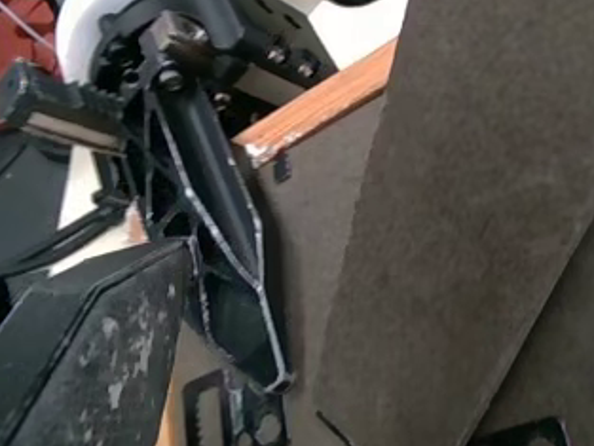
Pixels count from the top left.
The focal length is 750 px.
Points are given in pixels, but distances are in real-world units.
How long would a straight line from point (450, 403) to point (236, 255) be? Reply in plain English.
Roughly 2.2 in in a straight line.
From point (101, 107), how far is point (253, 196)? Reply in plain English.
Looks like 2.1 in.
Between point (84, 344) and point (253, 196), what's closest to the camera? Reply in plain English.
Point (84, 344) is closer to the camera.
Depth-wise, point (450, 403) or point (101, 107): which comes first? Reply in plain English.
Point (450, 403) is nearer.
